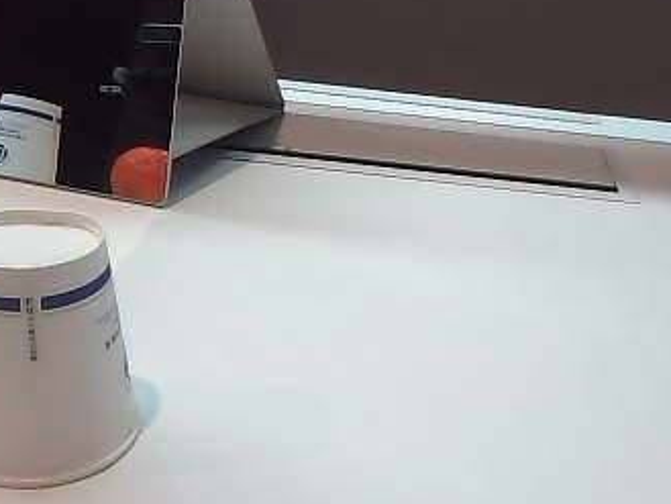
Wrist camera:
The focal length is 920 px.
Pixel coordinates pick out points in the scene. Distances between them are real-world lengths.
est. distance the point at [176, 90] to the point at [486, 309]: 23.6 centimetres
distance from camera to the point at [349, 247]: 56.1 centimetres
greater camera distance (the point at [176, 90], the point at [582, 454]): The point at [176, 90]
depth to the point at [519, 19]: 75.1 centimetres
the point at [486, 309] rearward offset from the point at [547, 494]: 13.3 centimetres
